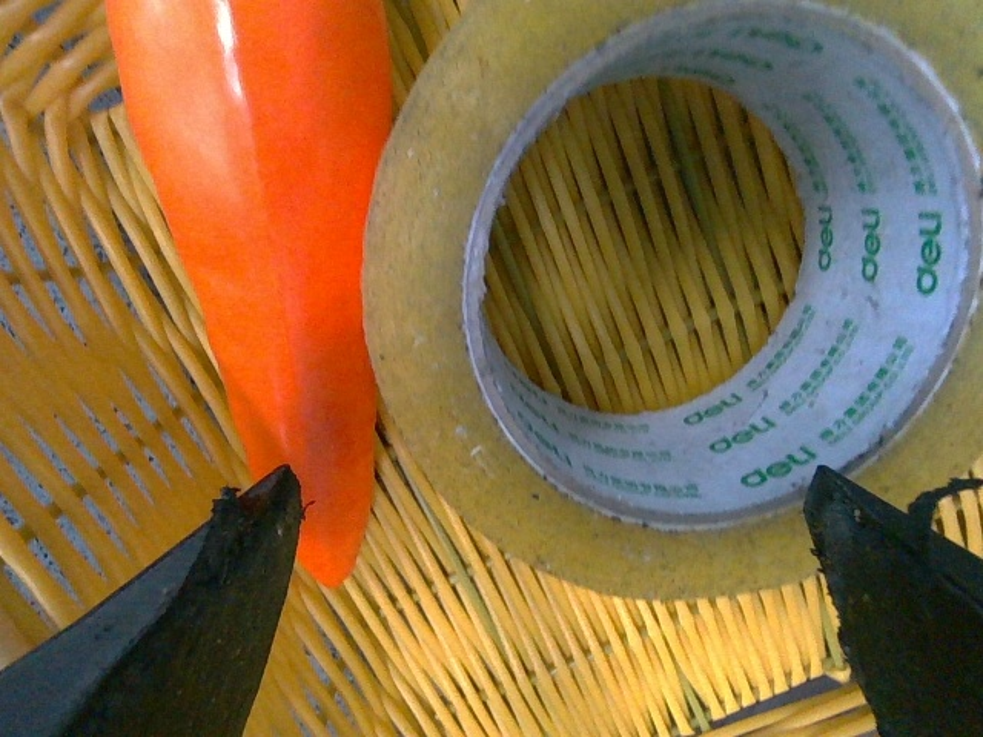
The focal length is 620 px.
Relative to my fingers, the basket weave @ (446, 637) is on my left.
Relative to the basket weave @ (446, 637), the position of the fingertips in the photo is higher.
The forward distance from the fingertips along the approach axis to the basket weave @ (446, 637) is 3.1 centimeters.
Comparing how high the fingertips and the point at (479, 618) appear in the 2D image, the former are higher.
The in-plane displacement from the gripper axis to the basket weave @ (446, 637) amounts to 2.2 centimeters left and 7.9 centimeters down.
